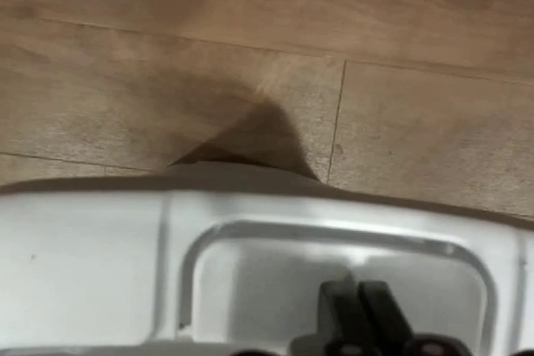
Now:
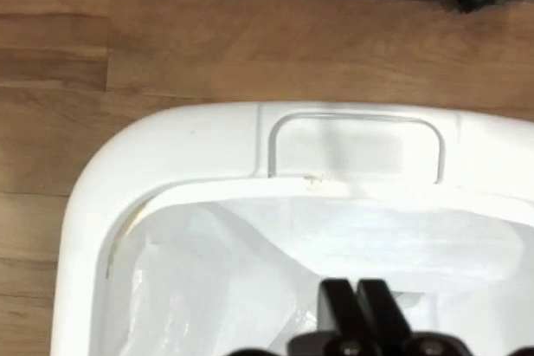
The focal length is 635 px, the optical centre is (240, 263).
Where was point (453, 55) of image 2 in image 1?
out of view
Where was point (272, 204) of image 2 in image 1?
out of view
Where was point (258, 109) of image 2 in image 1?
[165, 218]
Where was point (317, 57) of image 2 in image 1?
out of view
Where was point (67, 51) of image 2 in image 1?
out of view
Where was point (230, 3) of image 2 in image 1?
out of view
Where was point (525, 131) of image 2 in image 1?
out of view
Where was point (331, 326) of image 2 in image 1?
on the gripper
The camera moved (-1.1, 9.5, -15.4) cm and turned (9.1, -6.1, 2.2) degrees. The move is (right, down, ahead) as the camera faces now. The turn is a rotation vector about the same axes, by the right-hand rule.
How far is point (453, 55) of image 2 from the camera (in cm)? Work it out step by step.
Same point in image 1: out of view, so can't triangulate
Estimated depth ≈ 87.0 cm
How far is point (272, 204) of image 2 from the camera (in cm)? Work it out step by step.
Same point in image 1: out of view, so can't triangulate
Estimated depth ≈ 32.0 cm
